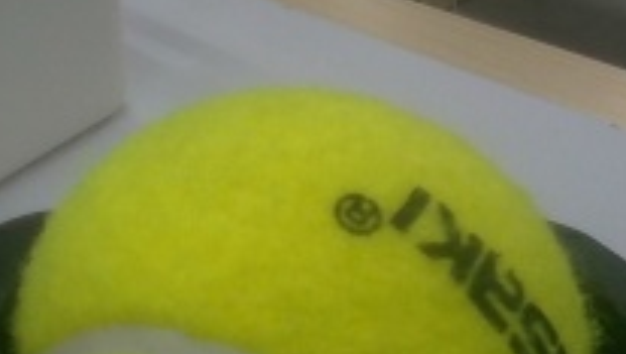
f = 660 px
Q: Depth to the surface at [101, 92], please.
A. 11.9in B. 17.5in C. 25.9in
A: A
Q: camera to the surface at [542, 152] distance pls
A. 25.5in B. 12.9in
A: B
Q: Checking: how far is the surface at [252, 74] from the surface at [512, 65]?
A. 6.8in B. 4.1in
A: A
